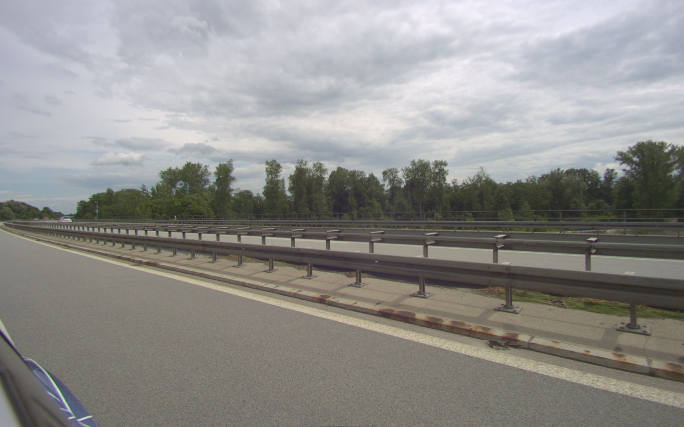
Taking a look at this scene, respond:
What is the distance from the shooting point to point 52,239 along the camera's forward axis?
82.7 ft

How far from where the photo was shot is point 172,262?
11.2m

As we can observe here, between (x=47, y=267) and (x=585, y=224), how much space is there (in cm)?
2087

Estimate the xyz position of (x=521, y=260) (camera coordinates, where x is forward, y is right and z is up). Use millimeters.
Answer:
(8755, 4555, -1152)

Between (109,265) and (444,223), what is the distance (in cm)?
1619

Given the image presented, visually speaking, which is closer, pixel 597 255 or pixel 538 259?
pixel 597 255

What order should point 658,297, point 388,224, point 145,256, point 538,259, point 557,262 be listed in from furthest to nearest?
point 388,224
point 145,256
point 538,259
point 557,262
point 658,297

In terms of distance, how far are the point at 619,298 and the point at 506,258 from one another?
19.2 ft

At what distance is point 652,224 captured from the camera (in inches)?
566

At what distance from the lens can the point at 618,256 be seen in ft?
17.3

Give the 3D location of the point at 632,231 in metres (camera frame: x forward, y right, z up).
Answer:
(14.88, 12.39, -0.79)

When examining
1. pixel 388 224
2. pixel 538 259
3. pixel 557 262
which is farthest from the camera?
pixel 388 224

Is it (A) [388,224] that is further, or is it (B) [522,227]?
(A) [388,224]

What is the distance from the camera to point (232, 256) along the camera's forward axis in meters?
8.97

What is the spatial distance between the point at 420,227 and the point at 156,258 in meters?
14.6

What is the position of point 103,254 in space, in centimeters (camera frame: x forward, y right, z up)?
(1442, -944, -168)

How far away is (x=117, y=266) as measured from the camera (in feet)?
37.6

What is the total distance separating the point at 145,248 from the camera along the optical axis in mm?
15231

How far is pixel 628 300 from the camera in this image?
12.2 feet

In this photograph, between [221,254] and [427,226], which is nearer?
[221,254]

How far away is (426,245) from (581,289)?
3.50 metres

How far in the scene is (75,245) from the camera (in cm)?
1923

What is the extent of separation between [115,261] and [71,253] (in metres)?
5.37
